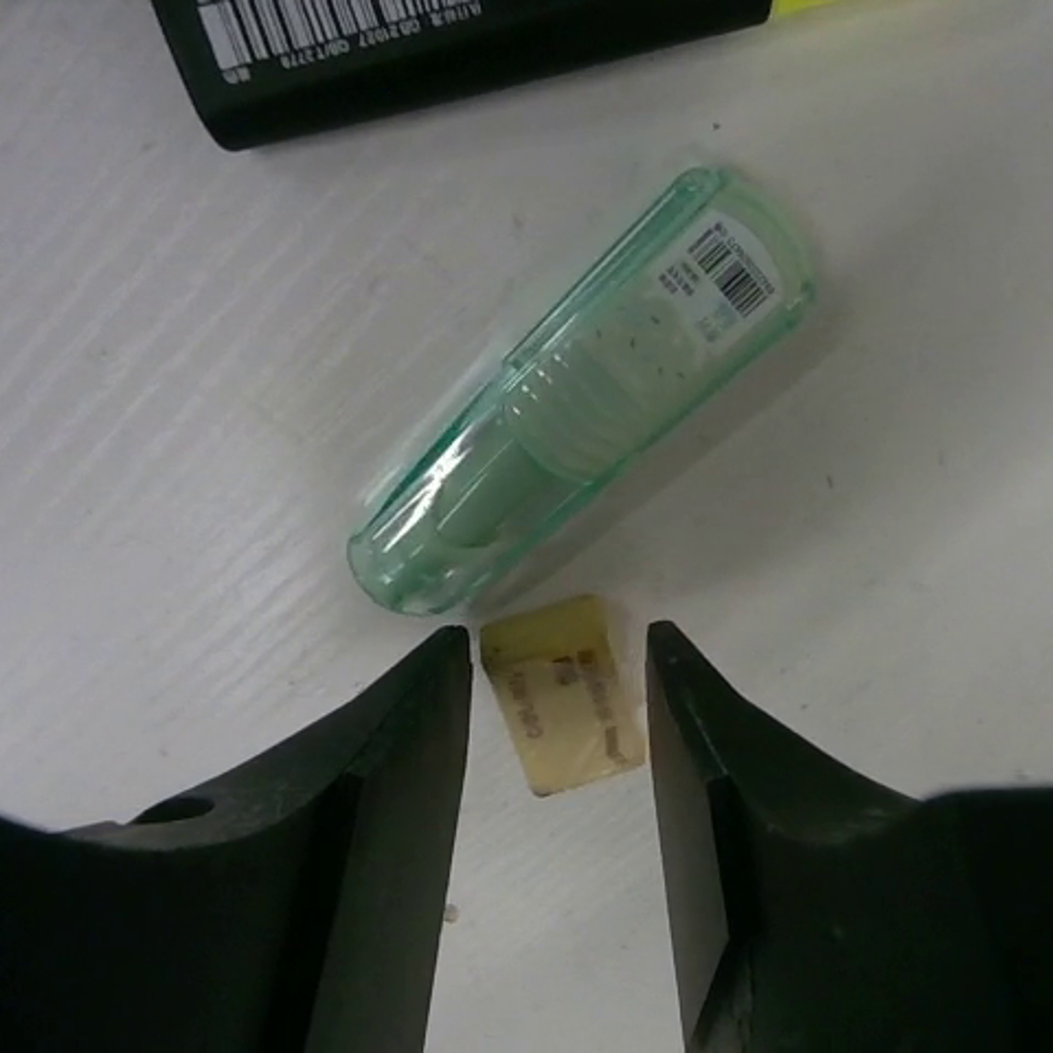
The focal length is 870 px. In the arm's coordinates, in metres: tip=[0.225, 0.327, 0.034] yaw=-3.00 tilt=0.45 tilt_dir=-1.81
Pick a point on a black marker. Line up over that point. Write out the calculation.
Black marker: at (453, 44)
Spot straight below the gripper: (556, 641)
Error right in the picture ≈ -0.010 m
Error up in the picture ≈ 0.090 m
Picture right, in the arm's axes = (cos(yaw), sin(yaw)) = (cos(-3.00), sin(-3.00)) = (-0.990, -0.141)
Picture up, in the arm's axes = (-sin(yaw), cos(yaw)) = (0.141, -0.990)
Move = error right * picture right + error up * picture up = -0.010 * (-0.990, -0.141) + 0.090 * (0.141, -0.990) = (0.023, -0.088) m
Goal = tip + move = (0.225, 0.327) + (0.023, -0.088) = (0.248, 0.239) m
Length of the move = sqrt(0.023^2 + (-0.088)^2) = 0.091 m
Lined up before the move (within 0.02 m)? 0.091 >= 0.02, so no
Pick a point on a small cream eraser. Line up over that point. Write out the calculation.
Small cream eraser: at (567, 698)
Spot straight below the gripper: (556, 641)
Error right in the picture ≈ 0.002 m
Error up in the picture ≈ -0.010 m
Picture right, in the arm's axes = (cos(yaw), sin(yaw)) = (cos(-3.00), sin(-3.00)) = (-0.990, -0.141)
Picture up, in the arm's axes = (-sin(yaw), cos(yaw)) = (0.141, -0.990)
Move = error right * picture right + error up * picture up = 0.002 * (-0.990, -0.141) + (-0.010) * (0.141, -0.990) = (-0.003, 0.010) m
Goal = tip + move = (0.225, 0.327) + (-0.003, 0.010) = (0.222, 0.337) m
Length of the move = sqrt((-0.003)^2 + 0.010^2) = 0.010 m
Lined up before the move (within 0.02 m)? 0.010 < 0.02, so yes
